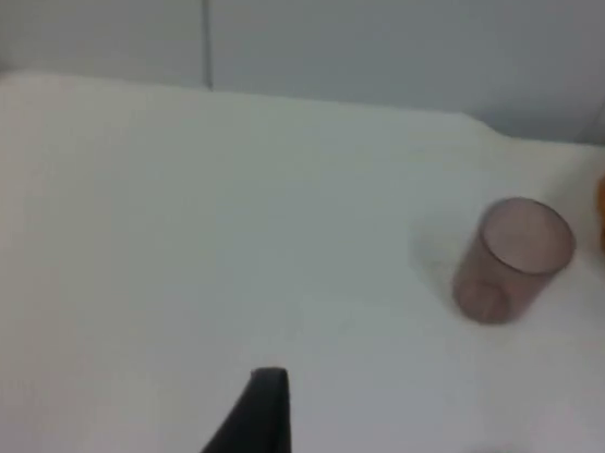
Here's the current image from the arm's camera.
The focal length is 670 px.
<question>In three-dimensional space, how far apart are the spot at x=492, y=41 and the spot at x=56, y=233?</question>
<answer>16.9 inches</answer>
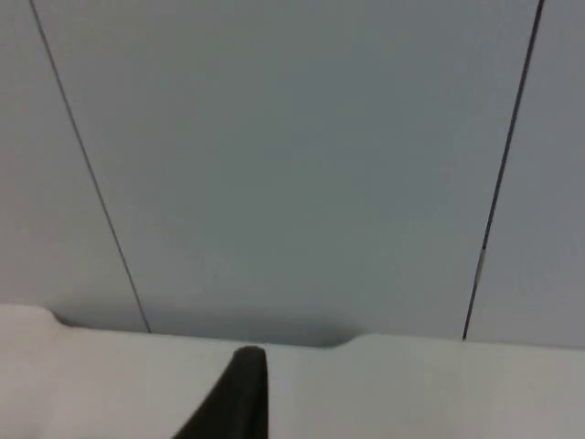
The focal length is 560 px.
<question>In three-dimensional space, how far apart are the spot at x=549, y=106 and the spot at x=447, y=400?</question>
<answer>12.8 inches</answer>
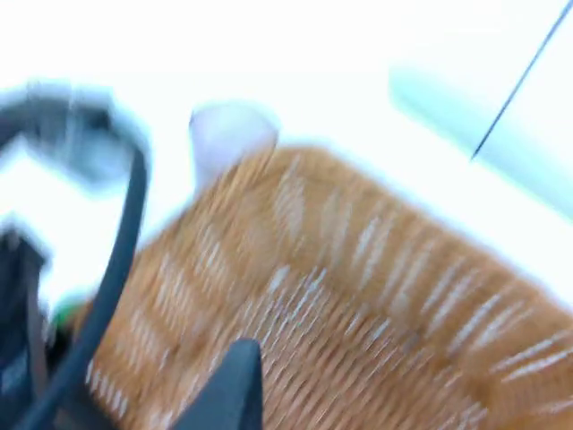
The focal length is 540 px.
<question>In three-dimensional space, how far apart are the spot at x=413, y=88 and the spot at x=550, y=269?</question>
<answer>8.7 inches</answer>
